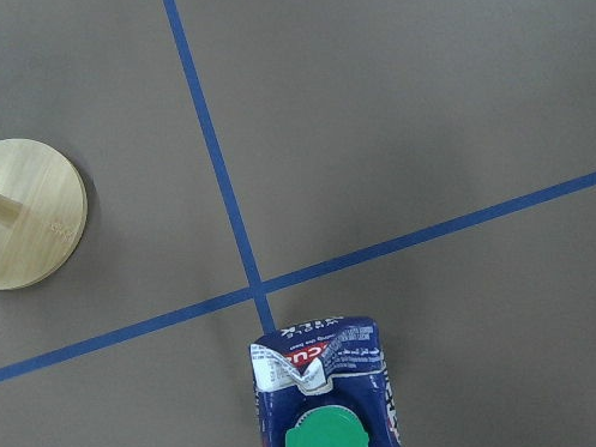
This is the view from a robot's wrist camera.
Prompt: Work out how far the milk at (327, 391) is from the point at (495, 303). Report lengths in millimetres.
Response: 237 millimetres.

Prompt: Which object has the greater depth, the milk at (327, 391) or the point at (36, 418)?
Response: The point at (36, 418).

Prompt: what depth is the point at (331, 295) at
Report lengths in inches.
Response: 17.6 inches.

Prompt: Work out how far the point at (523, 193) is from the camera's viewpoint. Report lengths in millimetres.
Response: 459 millimetres.

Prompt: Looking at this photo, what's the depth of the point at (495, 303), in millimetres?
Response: 442 millimetres.

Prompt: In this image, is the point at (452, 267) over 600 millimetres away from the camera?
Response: No.

